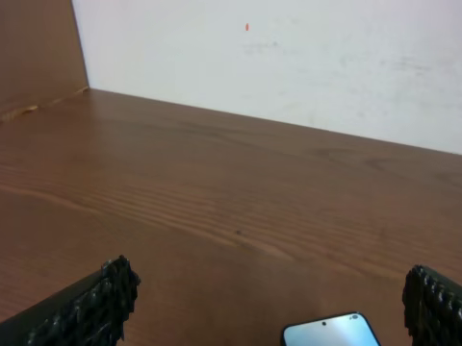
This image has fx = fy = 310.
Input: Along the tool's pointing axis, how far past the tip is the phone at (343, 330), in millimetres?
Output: 97 millimetres
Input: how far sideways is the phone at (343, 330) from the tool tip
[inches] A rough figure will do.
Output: Right 2 inches
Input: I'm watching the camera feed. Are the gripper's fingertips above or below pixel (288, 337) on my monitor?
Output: Above
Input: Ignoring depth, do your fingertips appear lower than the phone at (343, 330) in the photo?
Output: No
